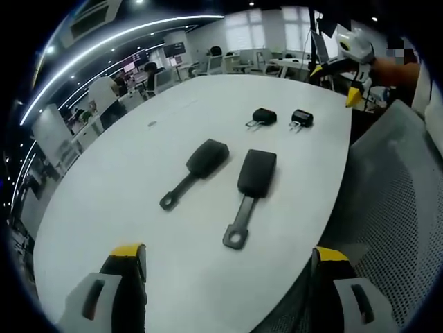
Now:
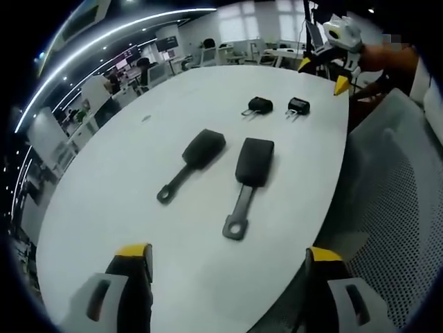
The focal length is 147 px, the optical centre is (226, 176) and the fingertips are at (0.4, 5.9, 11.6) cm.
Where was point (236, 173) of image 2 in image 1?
[238, 183]
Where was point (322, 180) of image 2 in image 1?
[322, 192]
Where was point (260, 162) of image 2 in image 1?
[262, 174]
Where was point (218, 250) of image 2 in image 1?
[217, 258]
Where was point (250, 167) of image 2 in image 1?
[252, 179]
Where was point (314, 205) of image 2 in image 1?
[314, 216]
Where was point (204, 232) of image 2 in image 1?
[205, 239]
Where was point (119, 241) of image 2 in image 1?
[117, 243]
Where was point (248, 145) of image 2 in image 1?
[250, 156]
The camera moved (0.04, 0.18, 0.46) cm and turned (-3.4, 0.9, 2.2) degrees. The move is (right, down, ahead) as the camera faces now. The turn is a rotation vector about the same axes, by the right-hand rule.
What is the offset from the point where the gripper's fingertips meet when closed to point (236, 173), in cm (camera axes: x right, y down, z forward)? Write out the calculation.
Match in image 1: (238, 183)
Lens distortion: small
With the camera's turn undone = (238, 183) rotated by (3.4, -0.9, -2.2) degrees = (236, 174)
Parallax in y = 174 - 173 = 1 px, too small to triangulate
Estimated depth ≈ 21.2 cm
Right of the camera = (x - centre x) · depth / focal length = (236 - 226) · 21.2 / 147 = 1.4 cm
Down from the camera = (y - centre y) · depth / focal length = (173 - 176) · 21.2 / 147 = -0.4 cm
Offset = (right, down, depth) - fingertips = (1.4, -0.4, 21.2) - (0.4, 5.9, 11.6) = (1.0, -6.3, 9.6) cm
Between the fingers? no
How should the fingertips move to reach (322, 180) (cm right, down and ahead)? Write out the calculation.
Match in image 1: (322, 192)
Lens distortion: too large to triangulate
Estimated depth ≈ 19.9 cm
Right of the camera ≈ 15.3 cm
Down from the camera ≈ 0.6 cm
Offset = (right, down, depth) - fingertips = (15.3, 0.6, 19.9) - (0.4, 5.9, 11.6) = (14.9, -5.3, 8.3) cm
Between the fingers? no
